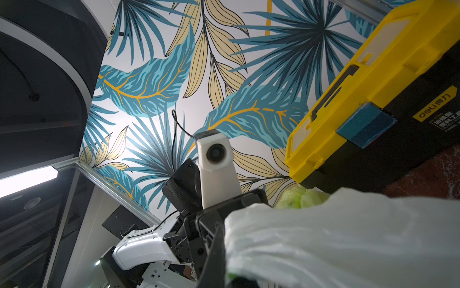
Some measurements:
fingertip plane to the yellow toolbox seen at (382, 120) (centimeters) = 20
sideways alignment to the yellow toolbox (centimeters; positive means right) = +26
